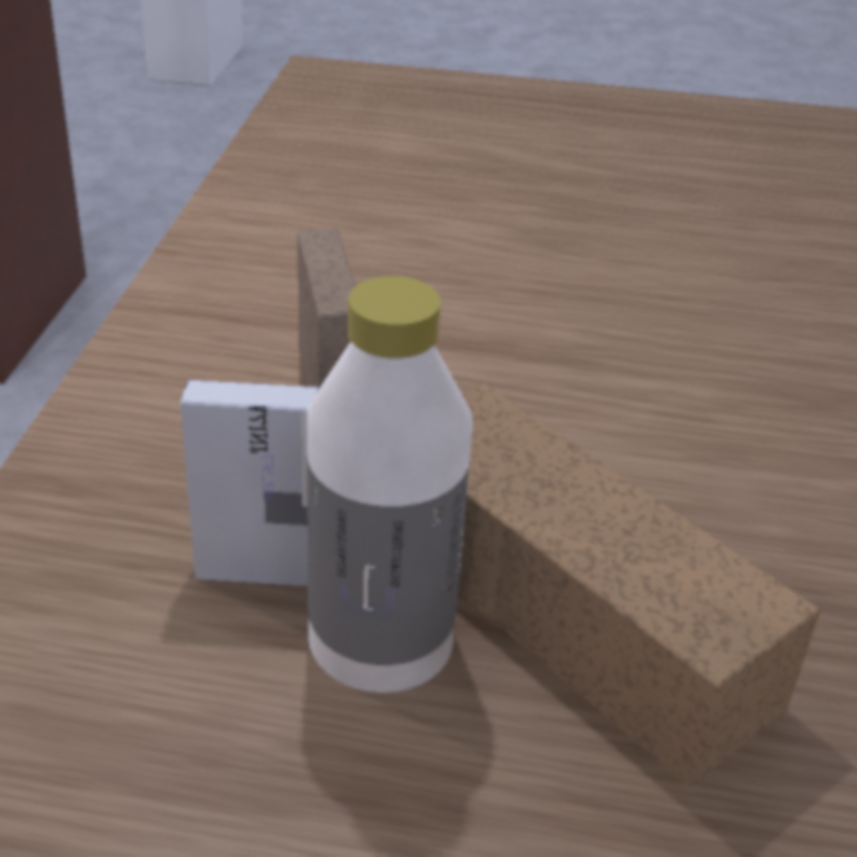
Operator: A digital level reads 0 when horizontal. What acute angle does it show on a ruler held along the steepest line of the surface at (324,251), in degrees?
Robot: 0
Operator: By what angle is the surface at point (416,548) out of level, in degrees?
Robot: 90
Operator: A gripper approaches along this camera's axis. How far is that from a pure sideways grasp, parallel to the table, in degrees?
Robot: 37
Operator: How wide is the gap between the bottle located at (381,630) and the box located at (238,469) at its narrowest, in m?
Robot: 0.009
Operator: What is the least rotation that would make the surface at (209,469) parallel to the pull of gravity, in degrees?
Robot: 0
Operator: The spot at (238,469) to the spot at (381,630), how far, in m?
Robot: 0.085
